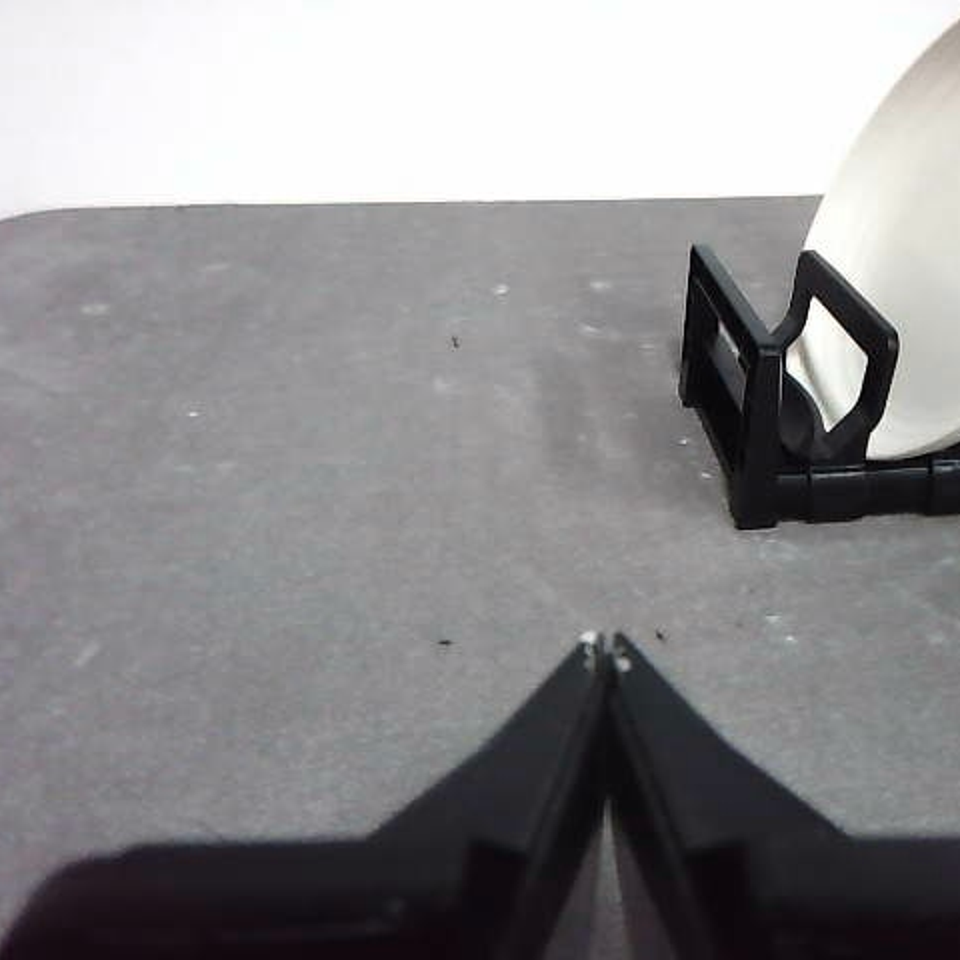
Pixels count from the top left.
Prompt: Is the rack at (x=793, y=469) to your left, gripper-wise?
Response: No.

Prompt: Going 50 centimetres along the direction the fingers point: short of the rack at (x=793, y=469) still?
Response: No.

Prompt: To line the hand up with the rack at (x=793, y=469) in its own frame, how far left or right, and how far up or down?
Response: Right 7.3 centimetres and down 5.1 centimetres.

